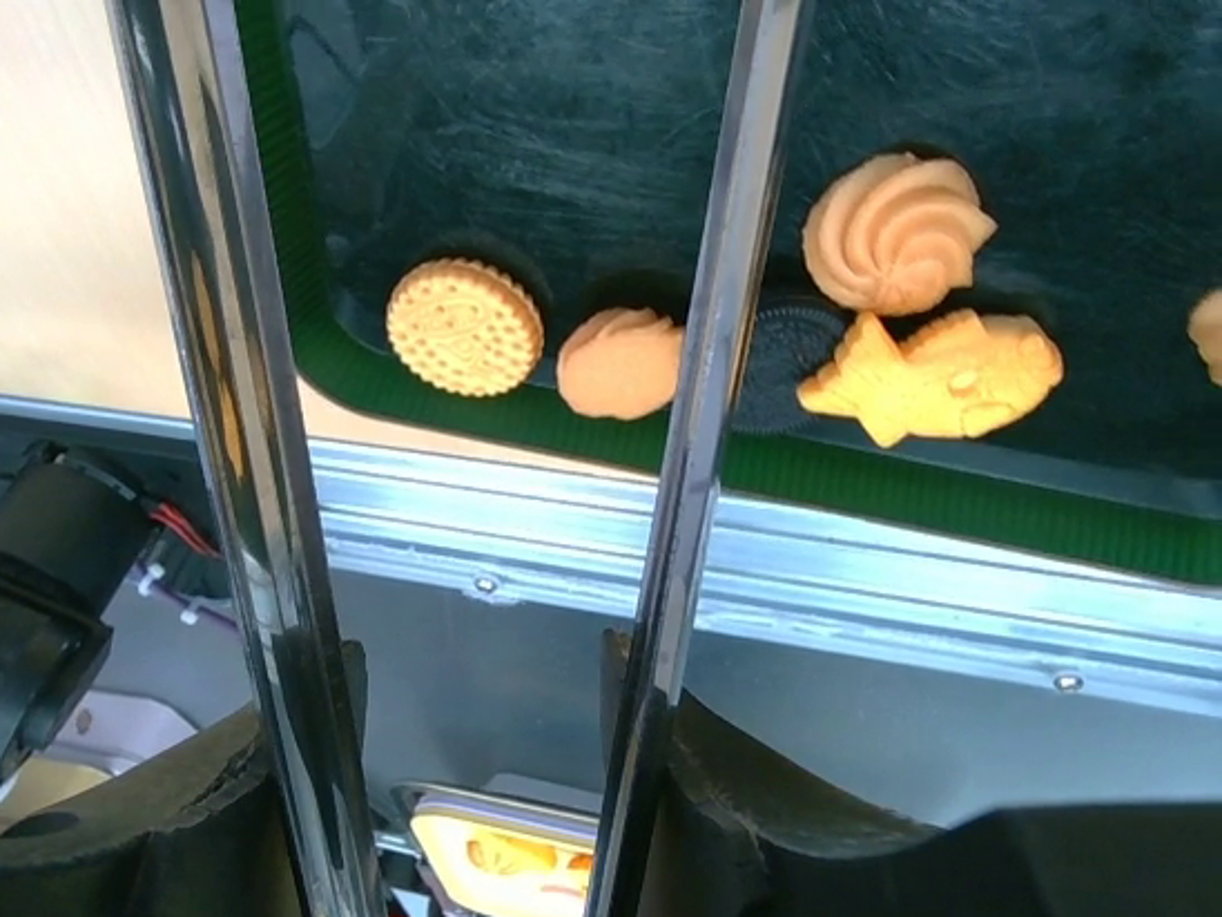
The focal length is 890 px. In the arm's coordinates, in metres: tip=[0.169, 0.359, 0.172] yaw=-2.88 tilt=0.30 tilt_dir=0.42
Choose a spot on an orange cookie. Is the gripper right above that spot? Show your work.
Orange cookie: pixel (467, 329)
Where the gripper would land: (643, 210)
Offset right in the picture ~ -0.047 m
Offset up in the picture ~ -0.040 m
Picture right, in the arm's axes = (cos(yaw), sin(yaw)) = (cos(-2.88), sin(-2.88)) = (-0.966, -0.259)
Picture up, in the arm's axes = (-sin(yaw), cos(yaw)) = (0.259, -0.966)
Move = offset right * picture right + offset up * picture up = -0.047 * (-0.966, -0.259) + (-0.040) * (0.259, -0.966) = (0.035, 0.051) m
Target = tip + move = (0.169, 0.359) + (0.035, 0.051) = (0.204, 0.410) m
Distance to move = sqrt(0.035**2 + 0.051**2) = 0.062 m
Lined up (within 0.02 m)? 0.062 >= 0.02, so no
